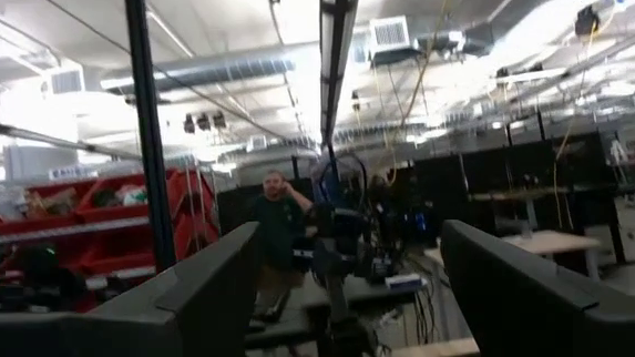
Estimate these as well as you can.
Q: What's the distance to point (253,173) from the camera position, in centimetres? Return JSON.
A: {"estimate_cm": 524.9}
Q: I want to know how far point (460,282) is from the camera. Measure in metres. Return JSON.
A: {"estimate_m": 0.094}
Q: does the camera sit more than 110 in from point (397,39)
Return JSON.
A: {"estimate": true}
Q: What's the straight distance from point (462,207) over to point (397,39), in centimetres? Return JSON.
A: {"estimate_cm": 275.8}
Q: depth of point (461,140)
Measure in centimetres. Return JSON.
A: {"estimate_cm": 531.1}
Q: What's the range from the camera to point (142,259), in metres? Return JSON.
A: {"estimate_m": 2.244}
